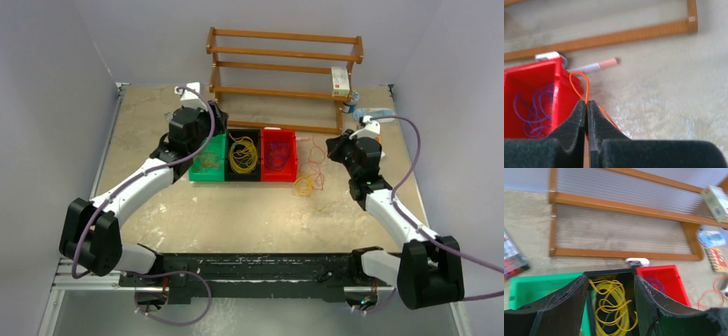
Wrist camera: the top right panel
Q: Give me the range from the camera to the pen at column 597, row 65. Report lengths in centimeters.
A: approx. 34.1 cm
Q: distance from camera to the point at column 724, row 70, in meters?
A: approx. 0.283 m
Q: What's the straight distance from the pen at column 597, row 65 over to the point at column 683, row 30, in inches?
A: approx. 5.5 in
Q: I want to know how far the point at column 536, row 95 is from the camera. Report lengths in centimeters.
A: approx. 35.7 cm
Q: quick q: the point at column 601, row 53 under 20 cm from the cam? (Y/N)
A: N
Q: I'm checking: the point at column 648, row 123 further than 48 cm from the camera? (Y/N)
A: N
